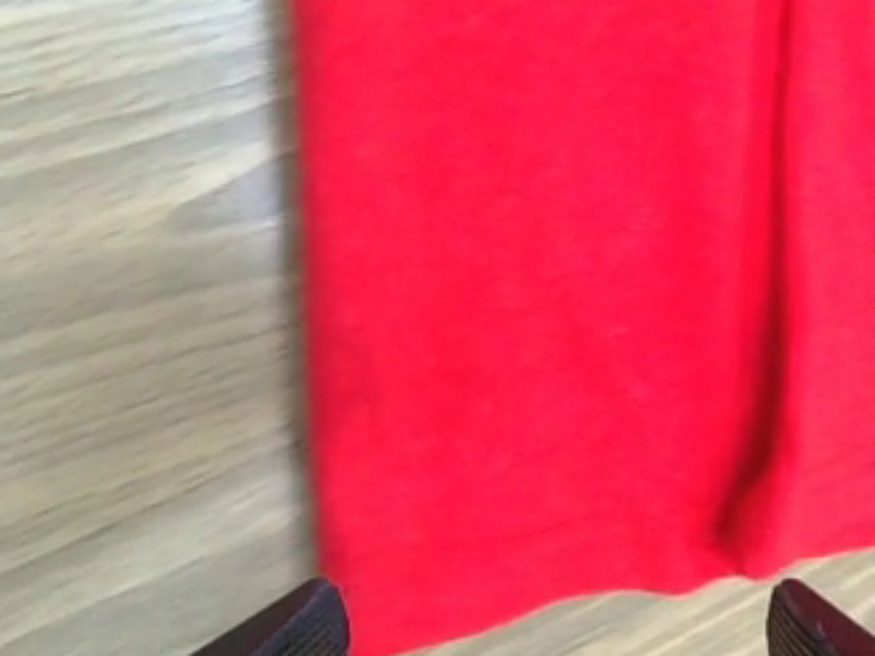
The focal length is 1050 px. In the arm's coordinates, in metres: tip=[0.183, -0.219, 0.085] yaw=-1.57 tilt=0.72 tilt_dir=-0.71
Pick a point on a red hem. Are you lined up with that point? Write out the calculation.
Red hem: at (649, 566)
Spot straight below the gripper: (382, 462)
Gap right in the picture ≈ 0.065 m
Gap up in the picture ≈ -0.038 m
Picture right, in the arm's axes = (cos(yaw), sin(yaw)) = (cos(-1.57), sin(-1.57)) = (0.001, -1.000)
Picture up, in the arm's axes = (-sin(yaw), cos(yaw)) = (1.000, 0.001)
Move = gap right · picture right + gap up · picture up = 0.065 · (0.001, -1.000) + (-0.038) · (1.000, 0.001) = (-0.038, -0.065) m
New position = tip + move = (0.183, -0.219) + (-0.038, -0.065) = (0.145, -0.284) m
Length of the move = √((-0.038)² + (-0.065)²) = 0.075 m
Lined up (within 0.02 m)? 0.075 ≥ 0.02, so no
